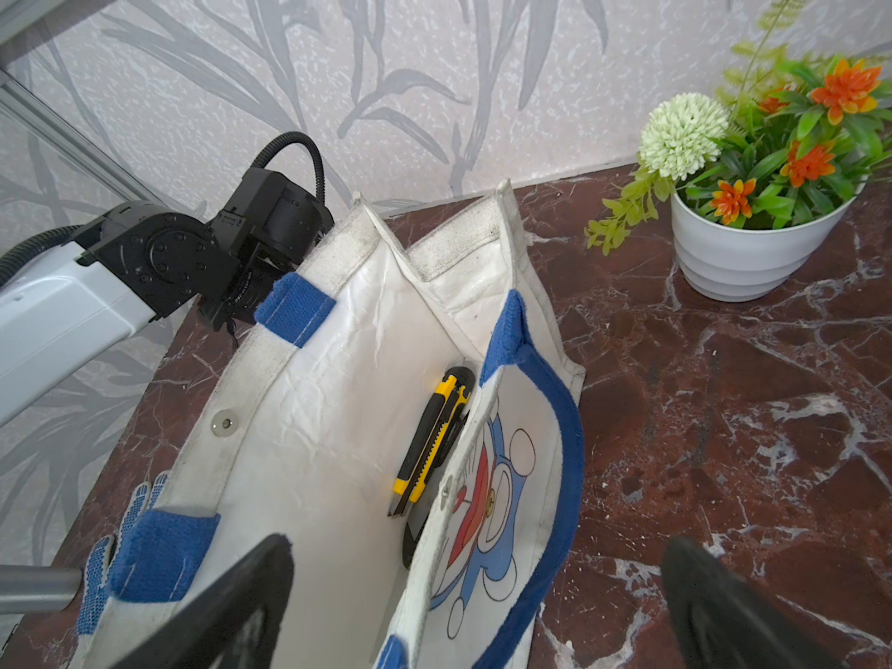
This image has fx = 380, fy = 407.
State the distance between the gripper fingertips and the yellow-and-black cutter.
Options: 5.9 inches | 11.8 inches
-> 11.8 inches
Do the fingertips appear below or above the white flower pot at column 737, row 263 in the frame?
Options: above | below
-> below
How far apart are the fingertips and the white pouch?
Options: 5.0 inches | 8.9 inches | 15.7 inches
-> 8.9 inches
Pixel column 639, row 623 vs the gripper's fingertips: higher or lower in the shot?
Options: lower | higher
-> lower
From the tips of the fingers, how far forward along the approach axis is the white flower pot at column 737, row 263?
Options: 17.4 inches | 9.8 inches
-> 9.8 inches
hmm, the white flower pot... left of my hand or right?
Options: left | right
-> right
